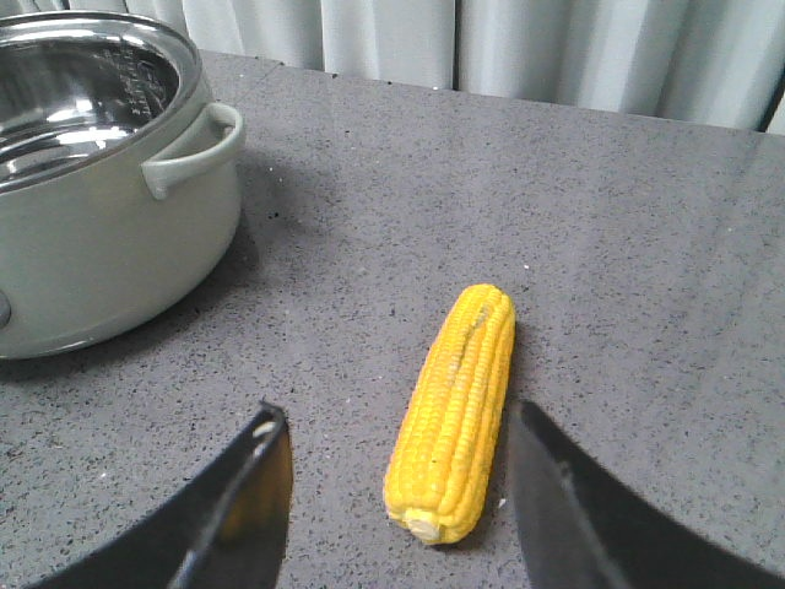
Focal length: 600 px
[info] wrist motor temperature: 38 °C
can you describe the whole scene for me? a dark grey speckled surface fills most of the view, with a pale ridged backdrop behind it. a grey-green pot with a shiny metal inside is partly in view on the left, and a yellow ear of corn lies to the right of it. two blurry dark gripper fingers reach in from the bottom.
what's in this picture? a yellow ear of corn lies on a dark speckled surface near a grey-green pot, with dark gripper fingers at the bottom of the view.
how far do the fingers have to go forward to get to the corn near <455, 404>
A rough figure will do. About 158 mm
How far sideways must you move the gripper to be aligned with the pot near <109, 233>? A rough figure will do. Left: 156 mm
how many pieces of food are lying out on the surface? just one
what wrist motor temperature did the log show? 38 °C
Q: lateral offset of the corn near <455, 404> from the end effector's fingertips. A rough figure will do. Right: 31 mm
